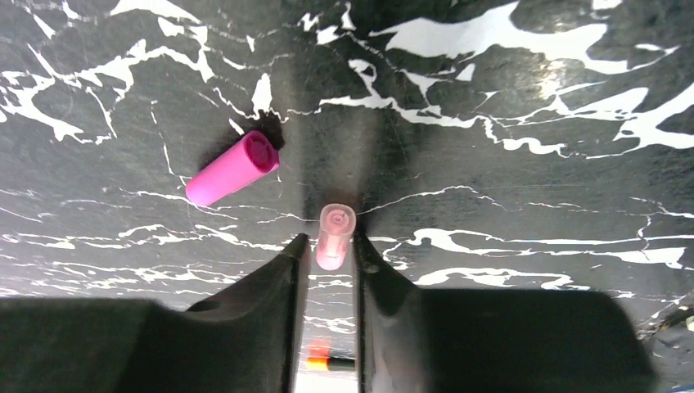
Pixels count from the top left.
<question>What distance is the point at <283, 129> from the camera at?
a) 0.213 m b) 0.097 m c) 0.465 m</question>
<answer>b)</answer>
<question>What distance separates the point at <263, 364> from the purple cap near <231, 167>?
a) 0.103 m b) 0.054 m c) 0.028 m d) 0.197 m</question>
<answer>b)</answer>
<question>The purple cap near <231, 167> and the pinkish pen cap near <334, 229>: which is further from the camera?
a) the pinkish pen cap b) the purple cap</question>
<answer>a)</answer>
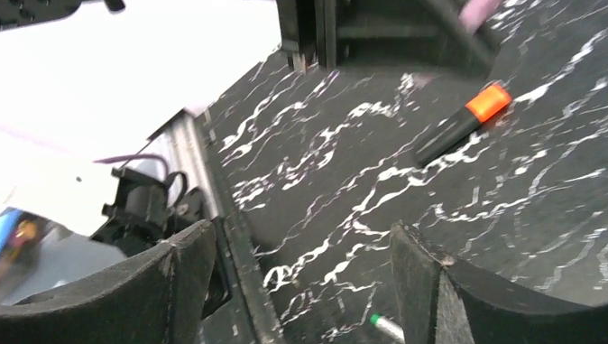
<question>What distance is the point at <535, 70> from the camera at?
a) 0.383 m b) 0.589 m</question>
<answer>a)</answer>
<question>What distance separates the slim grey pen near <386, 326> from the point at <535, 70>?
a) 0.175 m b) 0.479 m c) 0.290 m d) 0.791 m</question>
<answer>c)</answer>
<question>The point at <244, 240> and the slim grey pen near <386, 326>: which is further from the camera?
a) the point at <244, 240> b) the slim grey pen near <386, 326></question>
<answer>a)</answer>
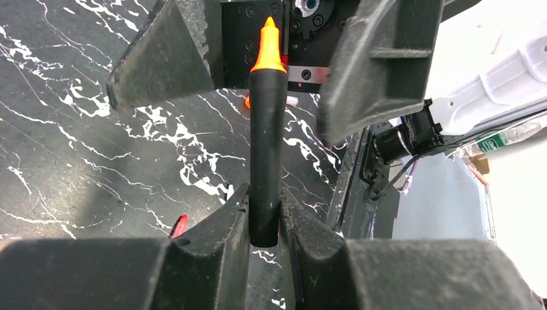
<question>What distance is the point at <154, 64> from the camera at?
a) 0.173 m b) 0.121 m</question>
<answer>b)</answer>
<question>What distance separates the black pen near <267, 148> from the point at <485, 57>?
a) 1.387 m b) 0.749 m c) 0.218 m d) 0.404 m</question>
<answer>d)</answer>
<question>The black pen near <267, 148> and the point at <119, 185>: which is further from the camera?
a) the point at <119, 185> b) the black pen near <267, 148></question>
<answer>a)</answer>
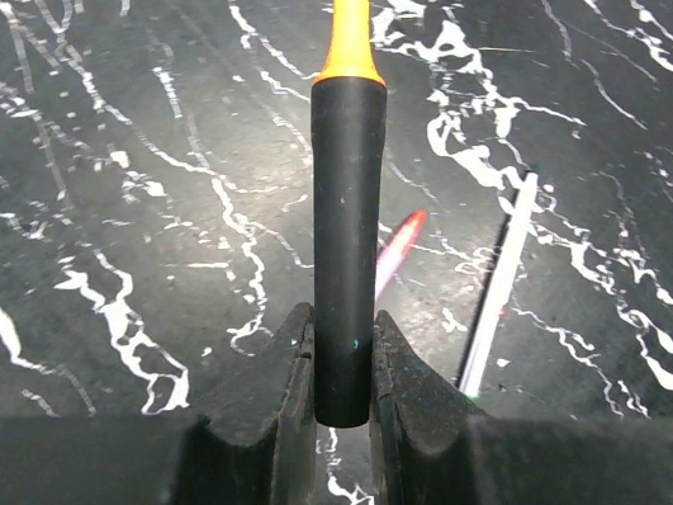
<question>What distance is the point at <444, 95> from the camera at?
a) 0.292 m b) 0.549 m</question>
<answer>a)</answer>
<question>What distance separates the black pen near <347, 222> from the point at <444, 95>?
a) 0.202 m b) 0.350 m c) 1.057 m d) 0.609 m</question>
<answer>a)</answer>
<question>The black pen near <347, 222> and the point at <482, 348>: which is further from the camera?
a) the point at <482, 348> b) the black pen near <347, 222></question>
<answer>a)</answer>
